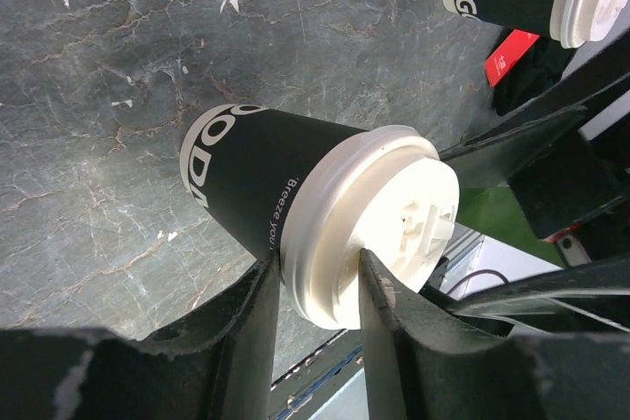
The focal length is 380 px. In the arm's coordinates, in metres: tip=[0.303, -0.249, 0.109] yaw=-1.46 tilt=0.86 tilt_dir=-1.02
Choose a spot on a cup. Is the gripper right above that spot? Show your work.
Cup: at (252, 176)
Where the gripper would land: (194, 183)
Offset right in the picture ≈ -0.002 m
Offset up in the picture ≈ 0.024 m
Picture right, in the arm's axes = (cos(yaw), sin(yaw)) = (cos(-1.46), sin(-1.46)) = (0.111, -0.994)
Picture up, in the arm's axes = (-sin(yaw), cos(yaw)) = (0.994, 0.111)
Move = offset right · picture right + offset up · picture up = -0.002 · (0.111, -0.994) + 0.024 · (0.994, 0.111) = (0.024, 0.005) m
Target = tip + move = (0.303, -0.249) + (0.024, 0.005) = (0.327, -0.244) m
Length of the move = √(0.024² + 0.005²) = 0.025 m
Lined up (within 0.02 m)? 0.025 ≥ 0.02, so no
